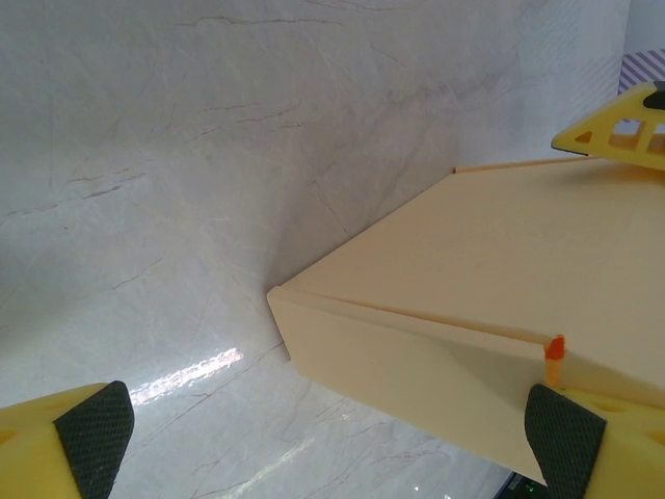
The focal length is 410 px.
Measured in 3D, the distance from the box at (468, 301) to point (607, 440) is 5.1 centimeters.
Measured in 3D, the distance from point (367, 282) to point (255, 81) is 8.1 centimeters.
Measured in 3D, the distance from point (185, 255) to point (347, 181) is 8.1 centimeters.
